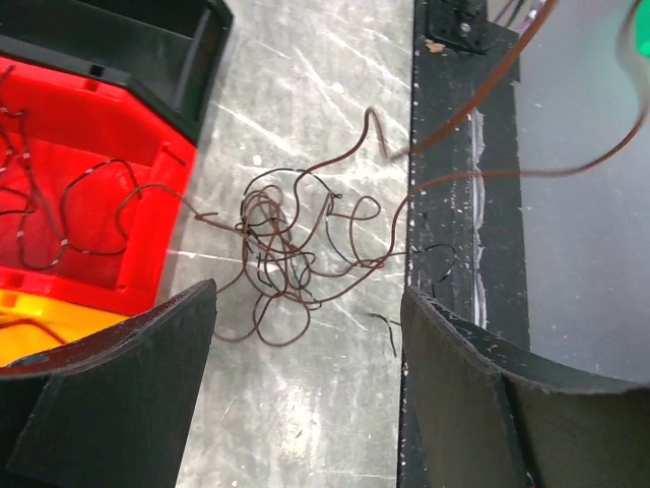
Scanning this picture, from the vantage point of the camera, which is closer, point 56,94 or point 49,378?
point 49,378

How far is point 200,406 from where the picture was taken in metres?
0.27

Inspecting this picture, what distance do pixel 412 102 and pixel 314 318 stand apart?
0.746 feet

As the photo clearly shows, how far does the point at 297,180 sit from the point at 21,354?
22.0 centimetres

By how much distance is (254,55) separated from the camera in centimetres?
34.4

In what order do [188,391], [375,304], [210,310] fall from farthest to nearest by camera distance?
[375,304] → [210,310] → [188,391]

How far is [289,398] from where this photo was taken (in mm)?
284

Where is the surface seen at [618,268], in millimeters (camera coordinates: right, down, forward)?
(296, 22, 396)

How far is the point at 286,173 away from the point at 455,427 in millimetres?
264

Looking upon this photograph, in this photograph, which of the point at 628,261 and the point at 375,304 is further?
the point at 628,261

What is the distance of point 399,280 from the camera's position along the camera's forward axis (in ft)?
1.08

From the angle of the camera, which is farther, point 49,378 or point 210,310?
point 210,310

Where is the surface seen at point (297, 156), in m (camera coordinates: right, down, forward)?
(-0.022, -0.075, 0.332)

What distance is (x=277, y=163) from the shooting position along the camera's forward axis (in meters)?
0.33

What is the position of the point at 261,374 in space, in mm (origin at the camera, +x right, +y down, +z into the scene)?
(-44, 91, 283)

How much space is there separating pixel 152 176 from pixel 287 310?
0.433ft

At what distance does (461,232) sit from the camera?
356 mm

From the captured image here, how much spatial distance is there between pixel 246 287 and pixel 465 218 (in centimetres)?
20.6

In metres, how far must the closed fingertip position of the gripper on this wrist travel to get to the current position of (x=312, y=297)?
0.16

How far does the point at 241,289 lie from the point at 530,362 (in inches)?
9.35

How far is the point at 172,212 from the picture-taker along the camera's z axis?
0.856 feet

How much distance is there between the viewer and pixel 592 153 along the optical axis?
1.396 feet

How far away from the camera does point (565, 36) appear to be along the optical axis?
1.511ft

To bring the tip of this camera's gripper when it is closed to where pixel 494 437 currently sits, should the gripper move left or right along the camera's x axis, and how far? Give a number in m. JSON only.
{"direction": "right", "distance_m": 0.035}

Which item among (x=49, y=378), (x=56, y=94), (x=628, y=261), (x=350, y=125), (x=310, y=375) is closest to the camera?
(x=49, y=378)

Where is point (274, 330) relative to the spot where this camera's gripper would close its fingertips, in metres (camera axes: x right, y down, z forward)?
(-0.030, 0.044, 0.143)

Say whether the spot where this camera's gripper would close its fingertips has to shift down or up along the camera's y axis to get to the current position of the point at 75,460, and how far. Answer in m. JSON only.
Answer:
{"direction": "down", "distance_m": 0.019}
